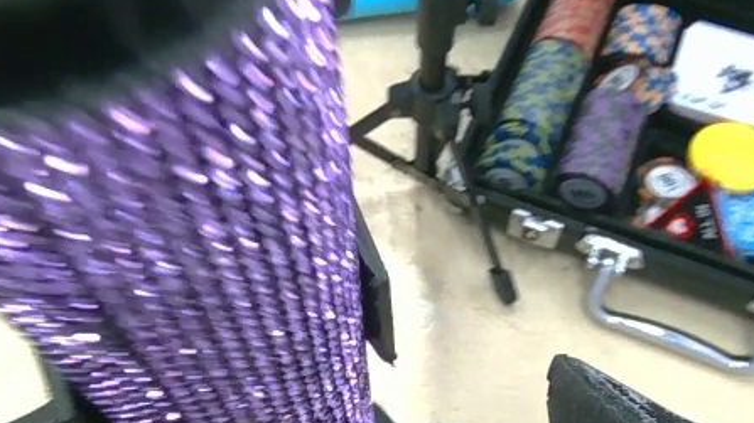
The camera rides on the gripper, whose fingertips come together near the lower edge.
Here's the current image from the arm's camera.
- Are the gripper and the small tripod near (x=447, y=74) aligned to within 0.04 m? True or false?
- false
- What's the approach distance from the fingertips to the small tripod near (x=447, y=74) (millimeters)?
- 258 mm
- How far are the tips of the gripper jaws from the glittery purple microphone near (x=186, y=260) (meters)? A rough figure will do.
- 0.08 m
